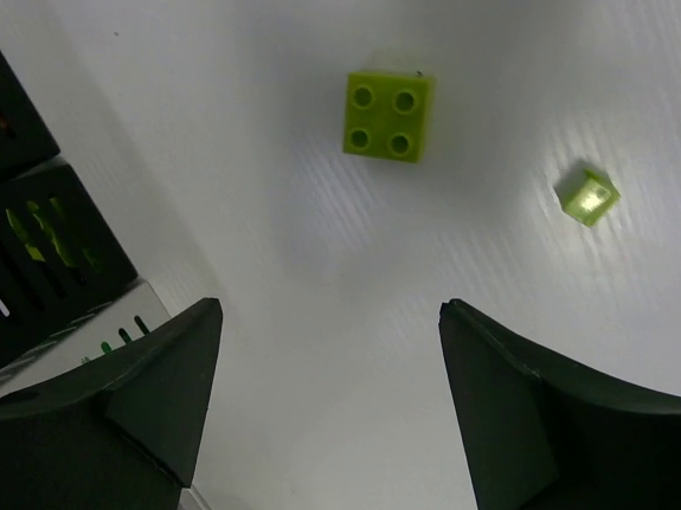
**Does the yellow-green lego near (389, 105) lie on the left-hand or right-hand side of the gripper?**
Right.

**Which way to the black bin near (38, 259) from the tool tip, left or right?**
Left.

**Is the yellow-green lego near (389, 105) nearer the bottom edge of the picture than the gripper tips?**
No.

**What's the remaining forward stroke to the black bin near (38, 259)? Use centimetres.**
6.3 cm.

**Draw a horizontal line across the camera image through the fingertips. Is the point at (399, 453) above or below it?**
Below.

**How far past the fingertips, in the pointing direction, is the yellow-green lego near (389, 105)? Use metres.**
0.072 m.

